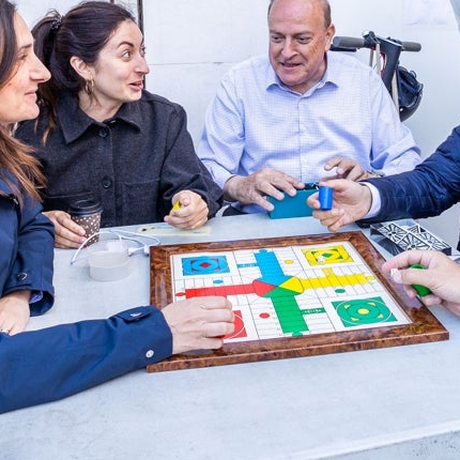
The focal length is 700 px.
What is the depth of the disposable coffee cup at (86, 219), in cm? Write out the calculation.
Edges: (86, 195), (86, 247)
Actual size ≈ 13.5 cm
Size in pixels = 247 - 195 = 52 px
Distance = focal length · actual size / size in pixels = 700 · 13.5 / 52 = 181.7 cm
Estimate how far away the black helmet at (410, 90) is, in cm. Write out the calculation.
Edges: (402, 66), (405, 120)
Actual size ≈ 24.1 cm
Size in pixels = √((405 - 402)² + (120 - 66)²) = 54 px
Distance = focal length · actual size / size in pixels = 700 · 24.1 / 54 = 312.4 cm
